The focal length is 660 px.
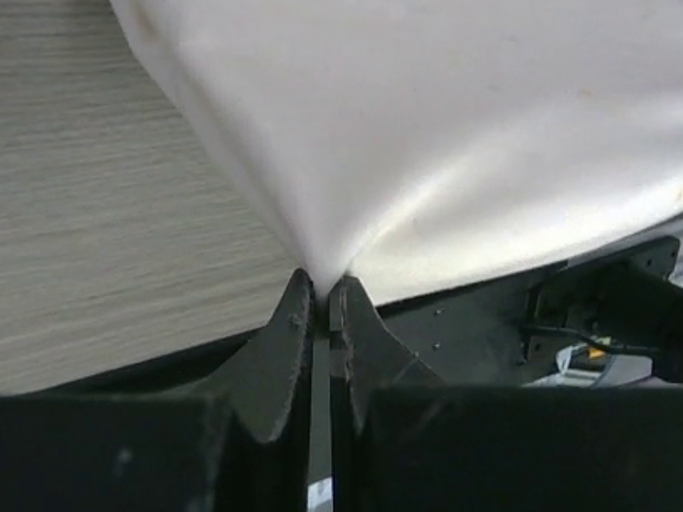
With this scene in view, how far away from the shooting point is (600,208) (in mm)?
194

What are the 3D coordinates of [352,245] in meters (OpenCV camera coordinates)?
(0.002, -0.003, 0.145)

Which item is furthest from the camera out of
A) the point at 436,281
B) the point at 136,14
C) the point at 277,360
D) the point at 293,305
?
the point at 136,14

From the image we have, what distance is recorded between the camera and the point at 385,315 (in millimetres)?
413

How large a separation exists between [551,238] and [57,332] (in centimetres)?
21.8

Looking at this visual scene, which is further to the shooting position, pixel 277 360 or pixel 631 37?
pixel 631 37

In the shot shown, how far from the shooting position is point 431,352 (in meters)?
0.454

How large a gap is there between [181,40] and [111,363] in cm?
17.5

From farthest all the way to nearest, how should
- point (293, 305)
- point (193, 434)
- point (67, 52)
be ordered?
point (67, 52) → point (293, 305) → point (193, 434)

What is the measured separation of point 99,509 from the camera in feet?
0.102

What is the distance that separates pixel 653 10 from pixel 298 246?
0.793 feet

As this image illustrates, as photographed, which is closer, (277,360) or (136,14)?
(277,360)

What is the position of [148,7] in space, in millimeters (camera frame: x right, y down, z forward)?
(-62, -80, 206)

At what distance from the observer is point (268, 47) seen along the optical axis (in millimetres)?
211

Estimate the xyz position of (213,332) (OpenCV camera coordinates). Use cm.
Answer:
(-6.6, 3.9, 34.2)

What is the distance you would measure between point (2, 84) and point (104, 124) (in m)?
0.041

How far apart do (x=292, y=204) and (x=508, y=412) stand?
118 millimetres

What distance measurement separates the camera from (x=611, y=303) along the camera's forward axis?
52.0 cm

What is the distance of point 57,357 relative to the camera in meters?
0.297

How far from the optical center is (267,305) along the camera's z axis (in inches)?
14.03

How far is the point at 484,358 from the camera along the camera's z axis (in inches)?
19.48

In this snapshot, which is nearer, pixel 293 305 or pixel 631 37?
pixel 293 305
